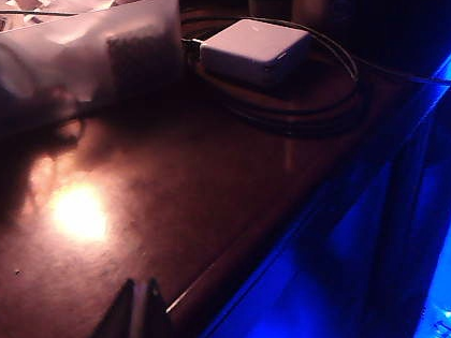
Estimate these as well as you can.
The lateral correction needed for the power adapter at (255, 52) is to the right.
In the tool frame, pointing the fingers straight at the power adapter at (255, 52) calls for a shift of 6.3 cm right and 10.9 cm down.
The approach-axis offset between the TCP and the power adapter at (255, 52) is 32.8 cm.
